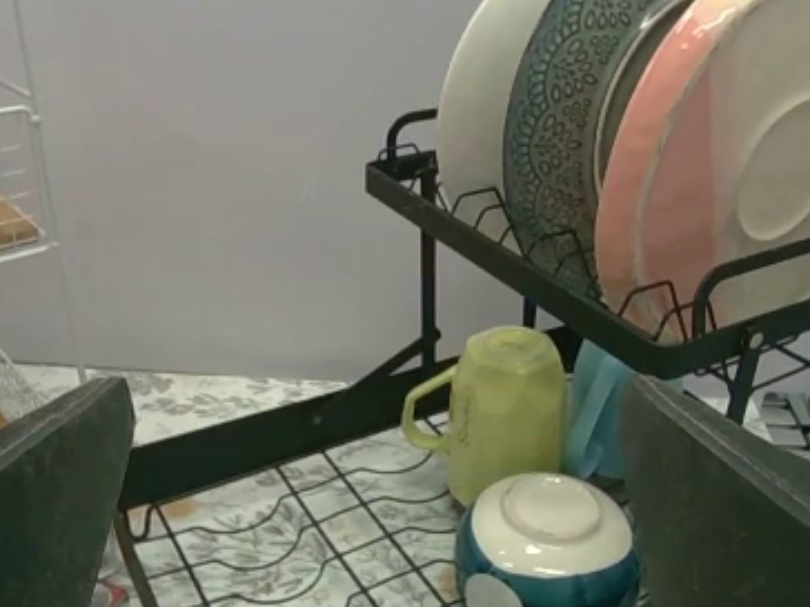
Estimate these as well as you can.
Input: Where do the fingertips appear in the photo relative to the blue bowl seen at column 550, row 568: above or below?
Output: Above
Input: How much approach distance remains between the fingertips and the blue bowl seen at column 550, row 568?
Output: ~109 millimetres
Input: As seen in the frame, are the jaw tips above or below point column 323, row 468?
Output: Above
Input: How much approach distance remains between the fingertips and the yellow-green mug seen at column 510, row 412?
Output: ~217 millimetres
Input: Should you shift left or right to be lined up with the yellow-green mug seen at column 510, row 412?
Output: Right
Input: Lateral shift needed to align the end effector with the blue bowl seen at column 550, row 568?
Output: Right: 96 millimetres
